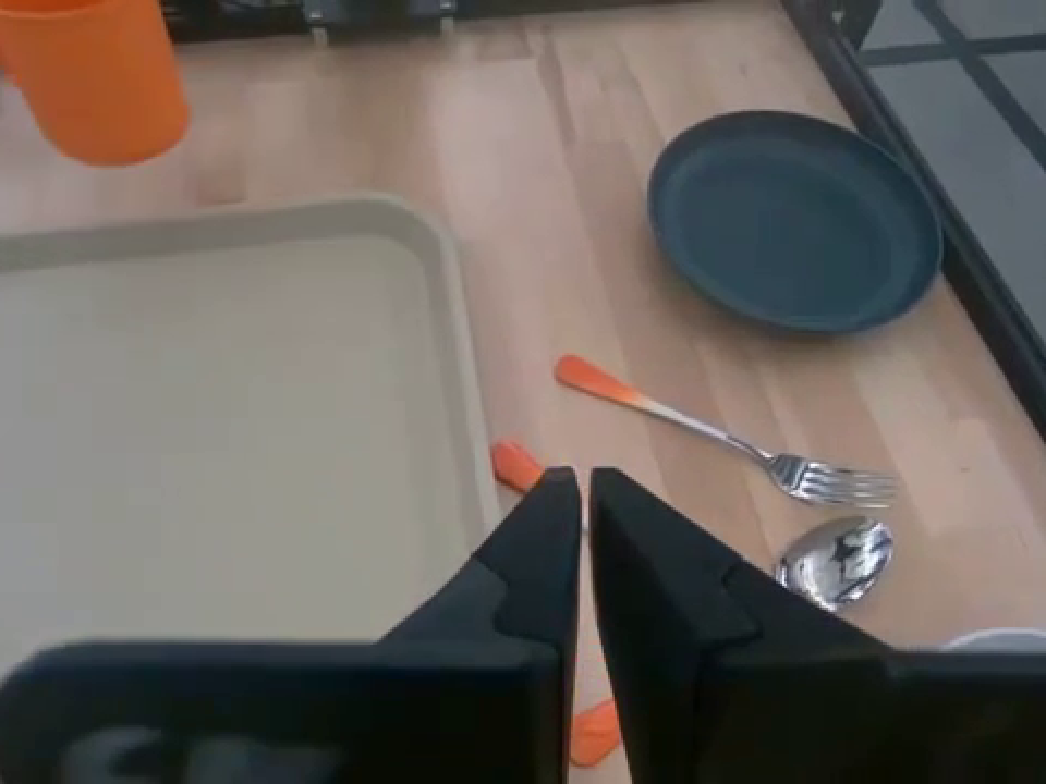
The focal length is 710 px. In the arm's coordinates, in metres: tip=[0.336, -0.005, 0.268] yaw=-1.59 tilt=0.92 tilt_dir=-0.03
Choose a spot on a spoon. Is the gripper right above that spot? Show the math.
Spoon: pixel (837, 560)
Where the gripper would land: (520, 732)
Offset right in the picture ≈ 0.166 m
Offset up in the picture ≈ 0.080 m
Picture right, in the arm's axes = (cos(yaw), sin(yaw)) = (cos(-1.59), sin(-1.59)) = (-0.019, -1.000)
Picture up, in the arm's axes = (-sin(yaw), cos(yaw)) = (1.000, -0.019)
Move = offset right × picture right + offset up × picture up = 0.166 × (-0.019, -1.000) + 0.080 × (1.000, -0.019) = (0.077, -0.168) m
Goal = tip + move = (0.336, -0.005) + (0.077, -0.168) = (0.413, -0.173) m
Distance to move = √(0.077² + (-0.168)²) = 0.185 m
Lined up (within 0.02 m)? 0.185 ≥ 0.02, so no
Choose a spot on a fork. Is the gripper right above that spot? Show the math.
Fork: pixel (728, 436)
Where the gripper would land: (520, 732)
Offset right in the picture ≈ 0.125 m
Offset up in the picture ≈ 0.160 m
Picture right, in the arm's axes = (cos(yaw), sin(yaw)) = (cos(-1.59), sin(-1.59)) = (-0.019, -1.000)
Picture up, in the arm's axes = (-sin(yaw), cos(yaw)) = (1.000, -0.019)
Move = offset right × picture right + offset up × picture up = 0.125 × (-0.019, -1.000) + 0.160 × (1.000, -0.019) = (0.158, -0.128) m
Goal = tip + move = (0.336, -0.005) + (0.158, -0.128) = (0.494, -0.133) m
Distance to move = √(0.158² + (-0.128)²) = 0.203 m
Lined up (within 0.02 m)? 0.203 ≥ 0.02, so no
